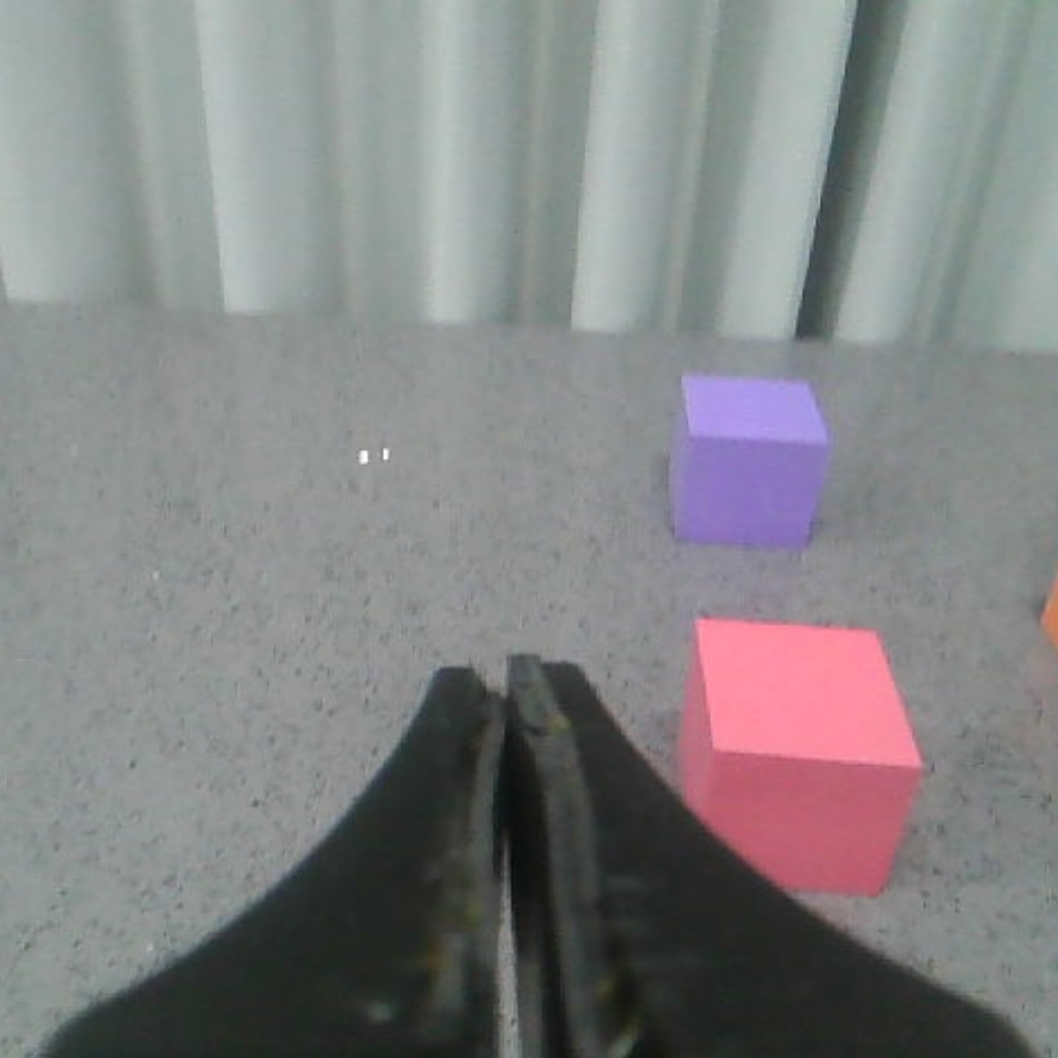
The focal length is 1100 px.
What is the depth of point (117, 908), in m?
0.34
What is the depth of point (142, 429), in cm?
59.1
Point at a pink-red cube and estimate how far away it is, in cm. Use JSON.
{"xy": [801, 763], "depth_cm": 32.0}
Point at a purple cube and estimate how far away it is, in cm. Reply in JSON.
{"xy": [752, 438], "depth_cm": 48.3}
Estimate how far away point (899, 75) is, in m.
0.64
